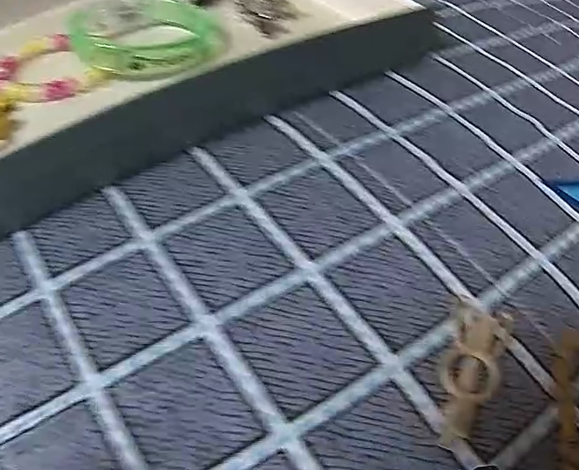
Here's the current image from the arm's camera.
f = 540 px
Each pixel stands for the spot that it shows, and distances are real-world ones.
Measure pixel (429, 436) to pixel (163, 380), straight line. Tell me briefly. About 7.8 cm, straight-line.
Which is farther from the spot the photo was taken from, pixel (480, 324) or pixel (546, 436)? Tell me briefly. Looks like pixel (480, 324).
From this vantage point, how far off is pixel (163, 380)? Tell me briefly. Estimated at 14.9 cm.
Depth to pixel (2, 201), please. Tell me briefly. About 17.4 cm from the camera.
State how much farther from the camera pixel (76, 0) is than pixel (196, 252). Tell me briefly. 15.5 cm behind.
